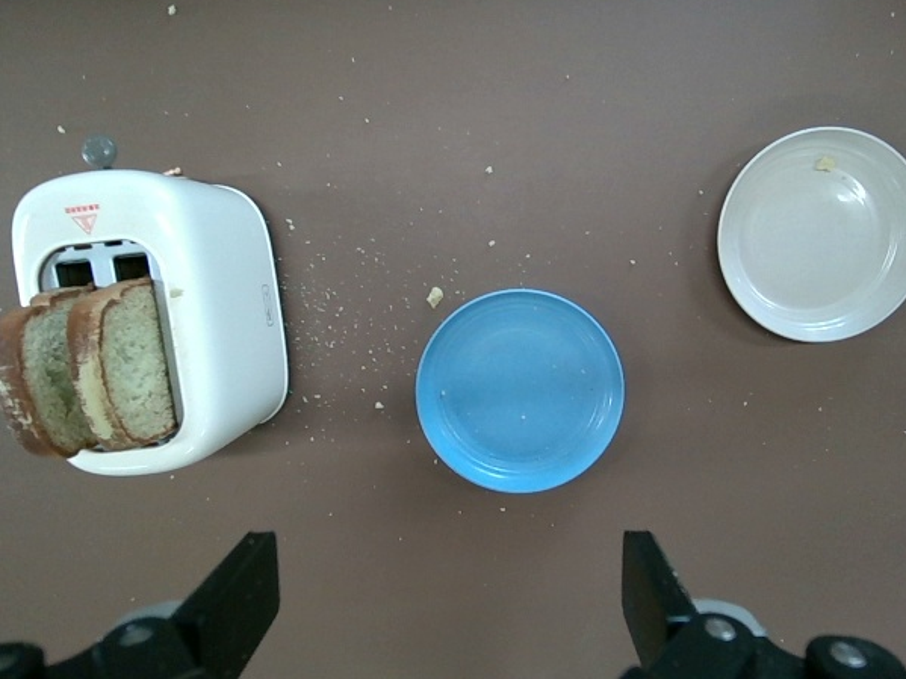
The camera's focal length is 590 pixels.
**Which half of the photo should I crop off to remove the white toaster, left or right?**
left

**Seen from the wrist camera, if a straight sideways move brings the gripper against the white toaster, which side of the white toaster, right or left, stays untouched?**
left

